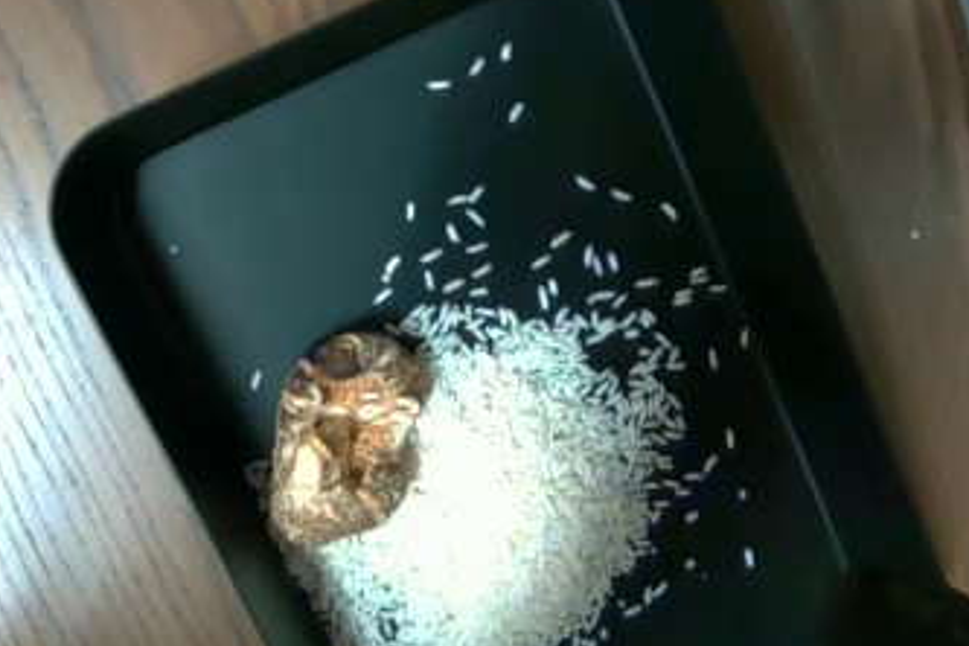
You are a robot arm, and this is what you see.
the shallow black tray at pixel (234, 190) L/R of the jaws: Left.
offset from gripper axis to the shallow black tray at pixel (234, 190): Left 4.3 cm, then down 3.0 cm.
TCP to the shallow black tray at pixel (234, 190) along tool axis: 19.4 cm.
